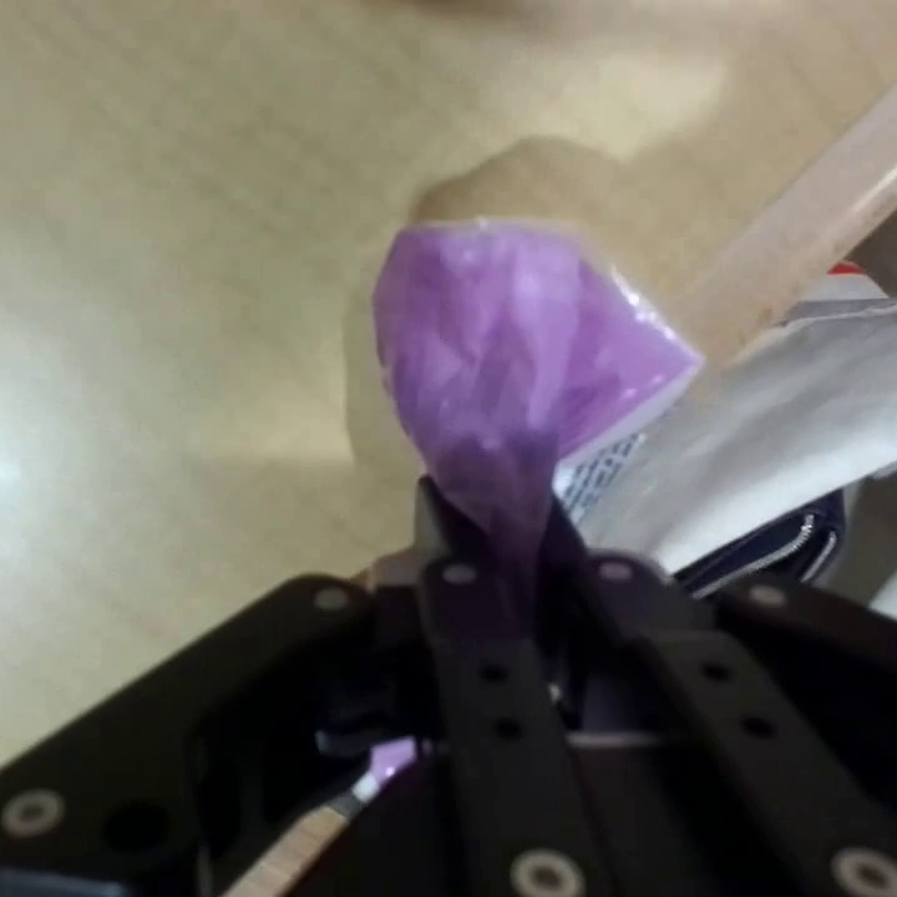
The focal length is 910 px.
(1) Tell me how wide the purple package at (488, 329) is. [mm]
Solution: 47 millimetres
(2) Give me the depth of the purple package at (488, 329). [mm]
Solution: 144 millimetres
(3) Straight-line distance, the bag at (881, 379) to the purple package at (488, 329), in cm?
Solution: 20.2 centimetres
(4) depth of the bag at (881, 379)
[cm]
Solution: 28.4 centimetres
